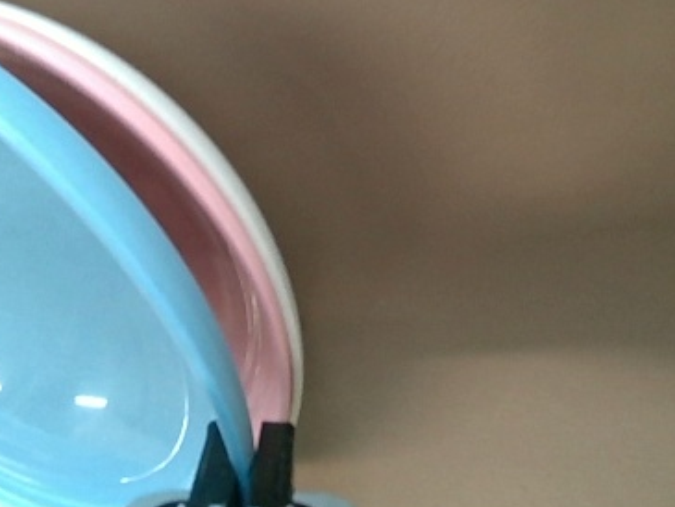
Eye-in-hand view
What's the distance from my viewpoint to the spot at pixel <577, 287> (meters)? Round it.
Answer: 0.19 m.
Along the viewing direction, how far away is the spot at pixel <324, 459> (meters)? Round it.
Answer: 0.25 m.
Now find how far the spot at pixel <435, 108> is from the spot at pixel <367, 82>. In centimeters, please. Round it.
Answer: 2 cm.
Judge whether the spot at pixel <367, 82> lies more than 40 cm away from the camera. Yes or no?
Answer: No.
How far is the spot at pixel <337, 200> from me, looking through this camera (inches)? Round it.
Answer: 8 in.
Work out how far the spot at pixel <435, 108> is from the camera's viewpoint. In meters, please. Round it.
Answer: 0.17 m.
